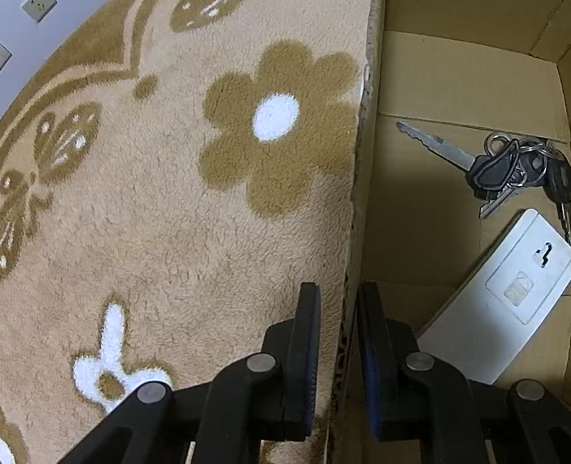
1. Depth of pixel (72, 25) minus depth of pixel (157, 320), in centimeters?
21.8
2. Of pixel (330, 252) and pixel (500, 346), which has the smaller depth?
pixel (500, 346)
3. Check: pixel (303, 383) nearer than 10 centimeters to camera?
yes
4. Which lies at a shorter distance from the camera: pixel (282, 437) or pixel (189, 47)?
pixel (282, 437)
5. How far would I have to move to get from pixel (282, 437) to pixel (157, 320) in a straight line, in centimeters?
15.7
